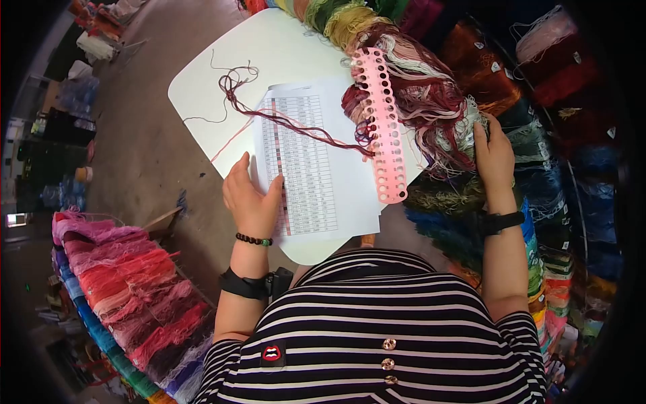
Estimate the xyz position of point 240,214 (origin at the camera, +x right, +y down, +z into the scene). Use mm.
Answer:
(-122, 17, 320)

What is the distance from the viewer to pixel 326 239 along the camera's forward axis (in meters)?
0.376

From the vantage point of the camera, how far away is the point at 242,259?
0.992 ft

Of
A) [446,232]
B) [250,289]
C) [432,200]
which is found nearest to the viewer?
[250,289]

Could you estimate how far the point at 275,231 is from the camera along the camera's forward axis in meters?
0.377

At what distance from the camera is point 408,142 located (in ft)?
1.210

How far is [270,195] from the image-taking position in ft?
1.093

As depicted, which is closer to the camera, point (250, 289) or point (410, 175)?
point (250, 289)

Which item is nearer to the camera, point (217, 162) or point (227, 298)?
point (227, 298)

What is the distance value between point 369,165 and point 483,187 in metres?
0.228

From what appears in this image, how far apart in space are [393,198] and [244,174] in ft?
0.869

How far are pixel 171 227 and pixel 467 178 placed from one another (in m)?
1.802

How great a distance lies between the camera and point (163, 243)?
139.6 cm

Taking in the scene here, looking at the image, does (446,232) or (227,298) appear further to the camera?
(446,232)

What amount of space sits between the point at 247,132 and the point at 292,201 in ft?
0.525

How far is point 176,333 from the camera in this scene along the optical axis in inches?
23.50

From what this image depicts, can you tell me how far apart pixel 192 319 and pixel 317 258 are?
82.2cm

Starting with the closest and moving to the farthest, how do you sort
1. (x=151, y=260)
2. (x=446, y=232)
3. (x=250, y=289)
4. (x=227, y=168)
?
(x=250, y=289)
(x=227, y=168)
(x=446, y=232)
(x=151, y=260)

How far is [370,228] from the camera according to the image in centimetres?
37.4

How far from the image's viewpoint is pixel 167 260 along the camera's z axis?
2.931 ft

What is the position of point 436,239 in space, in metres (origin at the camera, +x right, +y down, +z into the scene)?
(0.497, 0.149, 0.746)

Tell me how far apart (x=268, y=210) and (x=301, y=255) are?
0.111 meters

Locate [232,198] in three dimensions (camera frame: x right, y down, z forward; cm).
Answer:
(-14.1, -0.9, 32.9)
